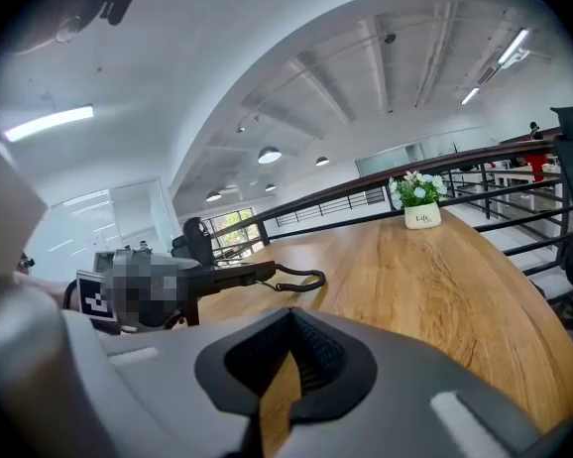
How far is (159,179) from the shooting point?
228.6cm

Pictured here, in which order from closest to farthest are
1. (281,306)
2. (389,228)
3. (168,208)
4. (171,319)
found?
1. (171,319)
2. (281,306)
3. (389,228)
4. (168,208)

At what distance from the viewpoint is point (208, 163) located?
4.12m

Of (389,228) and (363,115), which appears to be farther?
(363,115)

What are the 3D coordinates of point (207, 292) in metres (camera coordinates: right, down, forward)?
(-0.125, 0.100, 0.212)

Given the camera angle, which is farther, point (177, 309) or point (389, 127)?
point (389, 127)

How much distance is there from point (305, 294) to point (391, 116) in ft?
20.05

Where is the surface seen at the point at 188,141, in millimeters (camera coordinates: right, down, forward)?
(-1283, -1153, 1640)

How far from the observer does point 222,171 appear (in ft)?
15.99

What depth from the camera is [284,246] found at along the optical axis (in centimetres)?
82.0

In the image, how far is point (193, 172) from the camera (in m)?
4.22

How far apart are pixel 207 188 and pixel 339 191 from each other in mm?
5172

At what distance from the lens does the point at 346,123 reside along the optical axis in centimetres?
449.2

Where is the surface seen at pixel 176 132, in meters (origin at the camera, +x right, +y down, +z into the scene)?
(-1.737, -1.533, 1.870)

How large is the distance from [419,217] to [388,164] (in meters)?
5.78

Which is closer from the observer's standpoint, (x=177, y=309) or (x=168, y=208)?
(x=177, y=309)

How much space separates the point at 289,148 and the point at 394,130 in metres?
3.70

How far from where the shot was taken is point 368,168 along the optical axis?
4.95 m

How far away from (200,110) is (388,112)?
5.45 meters

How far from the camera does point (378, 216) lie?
0.75 meters

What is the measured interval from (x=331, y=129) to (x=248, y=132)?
3.07 m

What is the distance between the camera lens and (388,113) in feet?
12.03

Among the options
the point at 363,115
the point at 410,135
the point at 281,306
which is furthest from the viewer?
the point at 363,115
